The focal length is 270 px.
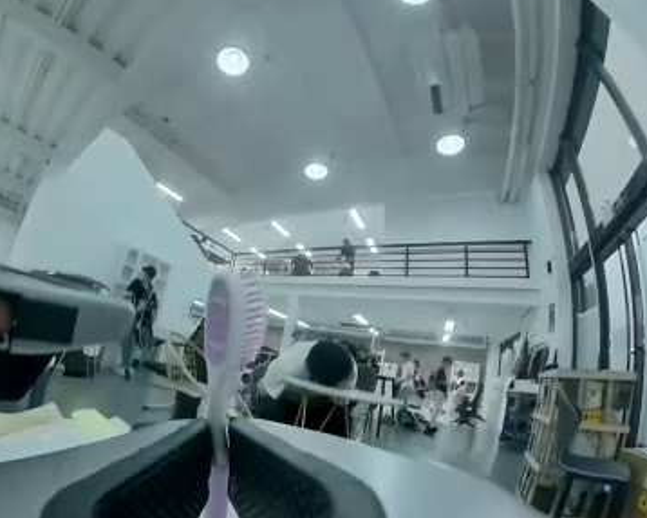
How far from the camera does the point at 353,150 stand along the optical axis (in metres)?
6.000

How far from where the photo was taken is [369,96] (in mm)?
4738

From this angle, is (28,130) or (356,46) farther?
(356,46)

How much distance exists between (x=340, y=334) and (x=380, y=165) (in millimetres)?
4102

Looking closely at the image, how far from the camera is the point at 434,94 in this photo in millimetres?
3903

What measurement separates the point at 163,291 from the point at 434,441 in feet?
15.271

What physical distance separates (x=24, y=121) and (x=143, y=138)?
3.896 metres

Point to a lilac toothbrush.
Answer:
(226, 367)

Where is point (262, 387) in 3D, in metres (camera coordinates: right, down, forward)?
(-0.276, 0.648, 1.266)

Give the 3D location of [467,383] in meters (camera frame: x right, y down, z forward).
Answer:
(3.432, 2.694, 6.017)

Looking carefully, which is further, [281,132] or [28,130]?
[281,132]

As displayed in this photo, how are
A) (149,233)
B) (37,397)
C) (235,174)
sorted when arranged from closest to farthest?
(37,397) → (149,233) → (235,174)

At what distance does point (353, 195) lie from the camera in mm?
7152

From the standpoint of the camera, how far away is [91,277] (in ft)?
8.626

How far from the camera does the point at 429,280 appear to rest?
18.081 feet

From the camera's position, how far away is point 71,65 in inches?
52.38

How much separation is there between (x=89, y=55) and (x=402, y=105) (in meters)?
4.846

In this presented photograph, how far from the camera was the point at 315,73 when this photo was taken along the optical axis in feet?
14.207
